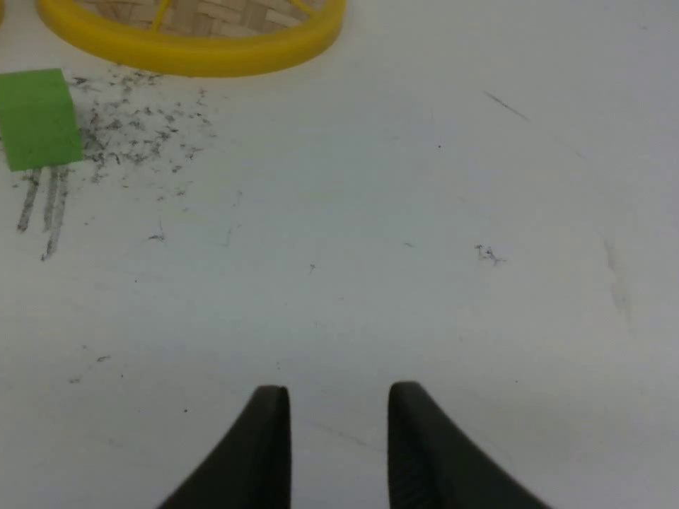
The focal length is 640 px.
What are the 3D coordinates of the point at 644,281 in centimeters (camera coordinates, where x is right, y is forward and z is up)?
(12.6, 27.4, -1.1)

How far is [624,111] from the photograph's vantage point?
375 millimetres

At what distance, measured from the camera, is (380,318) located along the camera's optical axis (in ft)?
0.77

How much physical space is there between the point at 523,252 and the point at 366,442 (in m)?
0.12

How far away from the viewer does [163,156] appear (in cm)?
28.1

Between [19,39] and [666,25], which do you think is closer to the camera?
[19,39]

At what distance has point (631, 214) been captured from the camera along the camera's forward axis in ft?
1.00

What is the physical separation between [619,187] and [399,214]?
117 millimetres

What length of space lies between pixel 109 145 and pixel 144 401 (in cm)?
13.3

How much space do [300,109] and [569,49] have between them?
20.2cm

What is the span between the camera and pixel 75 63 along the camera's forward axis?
1.060ft

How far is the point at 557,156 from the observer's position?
1.086 feet

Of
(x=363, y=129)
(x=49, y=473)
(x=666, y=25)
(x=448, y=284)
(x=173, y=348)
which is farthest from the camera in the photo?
(x=666, y=25)

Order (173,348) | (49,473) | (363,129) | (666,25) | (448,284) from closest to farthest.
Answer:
(49,473) → (173,348) → (448,284) → (363,129) → (666,25)

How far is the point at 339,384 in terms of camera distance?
212 millimetres

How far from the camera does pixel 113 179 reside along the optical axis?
265 mm

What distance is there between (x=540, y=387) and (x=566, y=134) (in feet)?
0.56

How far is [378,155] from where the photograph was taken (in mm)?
307

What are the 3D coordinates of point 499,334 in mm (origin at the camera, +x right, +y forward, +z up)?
(59, 240, -30)

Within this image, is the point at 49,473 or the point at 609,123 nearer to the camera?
the point at 49,473

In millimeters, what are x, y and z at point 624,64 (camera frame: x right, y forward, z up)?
(179, 419, 120)

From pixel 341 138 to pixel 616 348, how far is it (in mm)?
153

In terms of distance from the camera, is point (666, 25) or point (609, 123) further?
point (666, 25)
